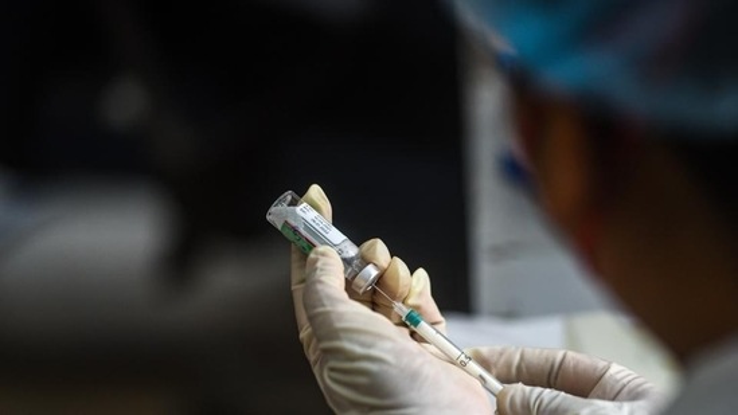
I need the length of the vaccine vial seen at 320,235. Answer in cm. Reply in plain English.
Roughly 5.2 centimeters.

